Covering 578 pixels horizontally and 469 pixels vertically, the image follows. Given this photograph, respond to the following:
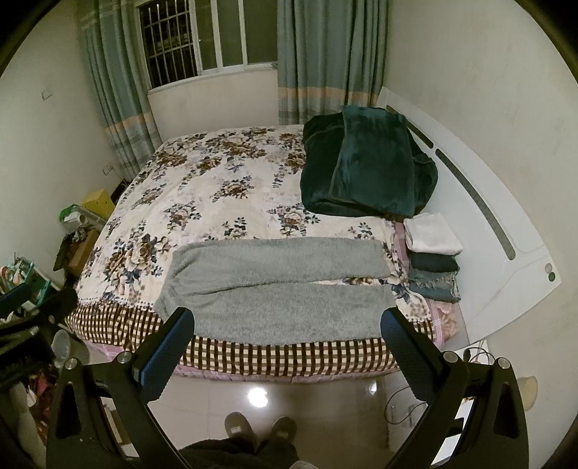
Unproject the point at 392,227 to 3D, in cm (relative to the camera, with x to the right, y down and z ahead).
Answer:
(51.5, -8.2, 100.6)

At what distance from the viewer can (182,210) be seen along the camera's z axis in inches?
42.54

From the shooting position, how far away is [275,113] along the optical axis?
1805 mm

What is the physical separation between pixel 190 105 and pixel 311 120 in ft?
4.23

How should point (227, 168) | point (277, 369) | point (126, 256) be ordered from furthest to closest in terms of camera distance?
point (227, 168) > point (126, 256) > point (277, 369)

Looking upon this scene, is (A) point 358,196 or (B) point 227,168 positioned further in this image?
(B) point 227,168

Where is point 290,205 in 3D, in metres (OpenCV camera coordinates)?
(0.012, -0.192, 1.098)

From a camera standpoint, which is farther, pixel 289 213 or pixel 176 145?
pixel 176 145

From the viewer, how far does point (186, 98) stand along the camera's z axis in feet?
5.27

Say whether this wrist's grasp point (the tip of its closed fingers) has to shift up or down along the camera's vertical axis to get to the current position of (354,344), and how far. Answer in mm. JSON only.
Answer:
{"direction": "down", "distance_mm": 303}

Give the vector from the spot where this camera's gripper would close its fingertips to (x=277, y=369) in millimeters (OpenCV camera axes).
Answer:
(-35, 378, 517)

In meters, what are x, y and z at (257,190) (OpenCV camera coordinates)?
(-0.169, -0.287, 1.166)

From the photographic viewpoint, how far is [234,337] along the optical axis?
2.240ft

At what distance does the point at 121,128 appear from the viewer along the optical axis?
5.220 feet

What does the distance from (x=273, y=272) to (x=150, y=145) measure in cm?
206.3

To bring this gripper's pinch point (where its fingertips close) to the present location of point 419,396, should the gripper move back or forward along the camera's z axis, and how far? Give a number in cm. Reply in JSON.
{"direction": "back", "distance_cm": 5.9}

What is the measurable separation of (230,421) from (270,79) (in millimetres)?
2451

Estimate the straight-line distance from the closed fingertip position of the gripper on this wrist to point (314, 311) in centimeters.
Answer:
65.1

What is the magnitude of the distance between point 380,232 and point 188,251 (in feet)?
2.92

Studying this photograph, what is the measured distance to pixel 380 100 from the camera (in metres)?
1.50

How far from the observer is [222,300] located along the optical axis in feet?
2.54

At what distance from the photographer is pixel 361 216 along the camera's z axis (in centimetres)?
104.3

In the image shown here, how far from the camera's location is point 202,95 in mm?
1611

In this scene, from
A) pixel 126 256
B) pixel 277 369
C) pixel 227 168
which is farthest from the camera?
pixel 227 168

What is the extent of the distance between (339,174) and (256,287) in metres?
0.61

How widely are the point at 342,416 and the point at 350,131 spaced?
147.0 cm

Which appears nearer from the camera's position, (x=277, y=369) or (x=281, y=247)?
(x=277, y=369)
